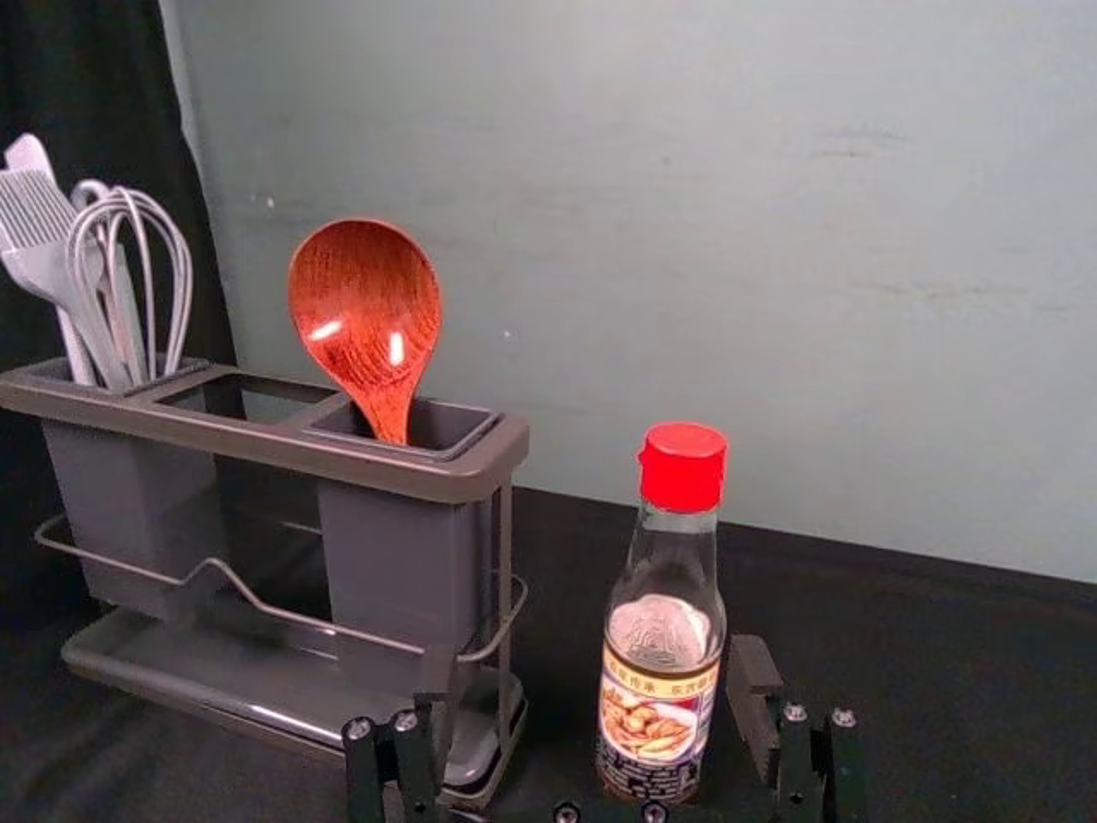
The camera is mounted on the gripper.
Estimate how far from the lens the soy sauce bottle is. Use centimeters.

Roughly 24.4cm

In the real world, how wide is the wooden spoon? Use centimeters.

Roughly 5.7cm

What's the depth of the wooden spoon in this frame? Use centimeters.

Roughly 27.9cm

